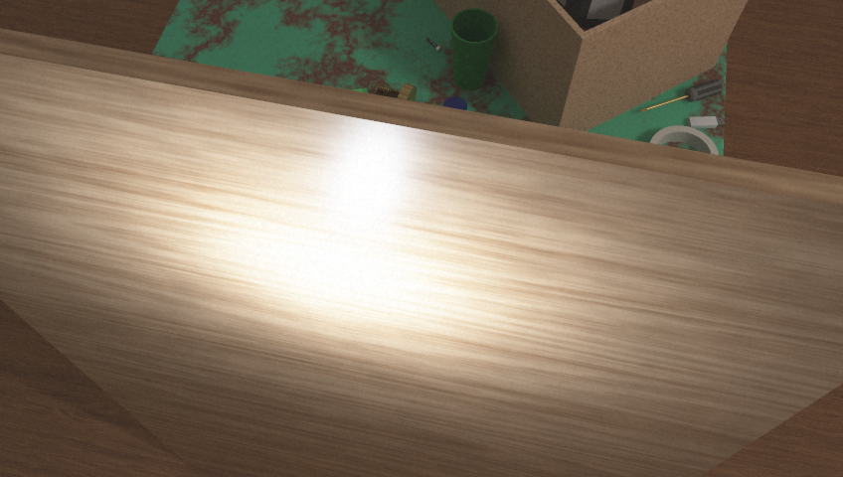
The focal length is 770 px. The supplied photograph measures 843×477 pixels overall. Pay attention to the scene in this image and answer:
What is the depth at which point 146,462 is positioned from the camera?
170.9 centimetres

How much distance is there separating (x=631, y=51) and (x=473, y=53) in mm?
213

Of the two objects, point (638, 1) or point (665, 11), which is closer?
point (665, 11)

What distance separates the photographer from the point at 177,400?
1220mm

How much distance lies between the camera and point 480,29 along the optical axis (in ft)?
3.643

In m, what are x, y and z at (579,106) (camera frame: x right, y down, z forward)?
(0.214, -0.179, 1.049)

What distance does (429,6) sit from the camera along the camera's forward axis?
1.239 metres

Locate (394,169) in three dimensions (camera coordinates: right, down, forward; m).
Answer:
(-0.018, -0.045, 0.508)

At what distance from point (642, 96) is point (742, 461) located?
0.998 m

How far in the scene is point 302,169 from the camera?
20.98 inches

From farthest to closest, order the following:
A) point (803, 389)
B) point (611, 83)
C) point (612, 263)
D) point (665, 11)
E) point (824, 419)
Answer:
point (824, 419)
point (611, 83)
point (665, 11)
point (803, 389)
point (612, 263)

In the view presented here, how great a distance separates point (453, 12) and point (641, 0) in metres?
0.310

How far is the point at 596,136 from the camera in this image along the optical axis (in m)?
0.463

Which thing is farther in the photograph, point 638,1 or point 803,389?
point 638,1

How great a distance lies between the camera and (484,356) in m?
0.766

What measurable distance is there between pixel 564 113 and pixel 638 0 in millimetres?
335

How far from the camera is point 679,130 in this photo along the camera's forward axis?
3.592 feet

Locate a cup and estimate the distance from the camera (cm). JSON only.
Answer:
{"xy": [472, 53], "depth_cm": 107.4}
